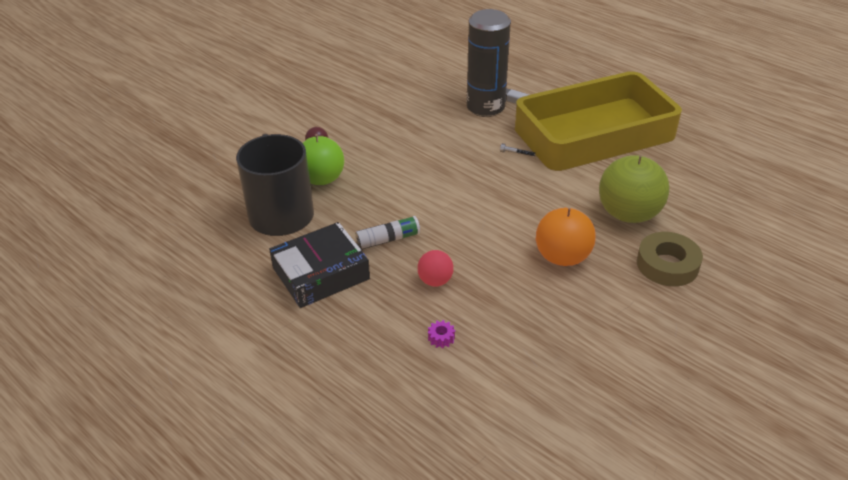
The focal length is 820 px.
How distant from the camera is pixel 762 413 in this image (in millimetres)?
744

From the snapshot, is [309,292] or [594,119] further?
[594,119]

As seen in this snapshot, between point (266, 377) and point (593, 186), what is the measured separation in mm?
456

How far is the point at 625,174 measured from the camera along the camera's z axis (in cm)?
89.9

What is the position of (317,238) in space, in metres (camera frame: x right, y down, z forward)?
(-0.114, -0.002, 0.882)

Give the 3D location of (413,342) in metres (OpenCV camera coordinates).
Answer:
(-0.010, 0.101, 0.811)

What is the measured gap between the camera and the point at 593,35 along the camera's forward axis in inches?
49.93

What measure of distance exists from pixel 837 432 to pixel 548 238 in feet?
1.050

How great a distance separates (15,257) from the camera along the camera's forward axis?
0.910 meters

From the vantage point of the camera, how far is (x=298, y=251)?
0.867 metres

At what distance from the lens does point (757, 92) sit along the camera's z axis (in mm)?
1142

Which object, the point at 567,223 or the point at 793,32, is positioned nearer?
the point at 567,223

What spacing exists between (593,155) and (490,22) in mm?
209

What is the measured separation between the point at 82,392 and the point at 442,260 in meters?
0.369

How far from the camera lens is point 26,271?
89.3cm

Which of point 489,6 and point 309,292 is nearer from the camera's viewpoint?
point 309,292

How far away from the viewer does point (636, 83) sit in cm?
110.9
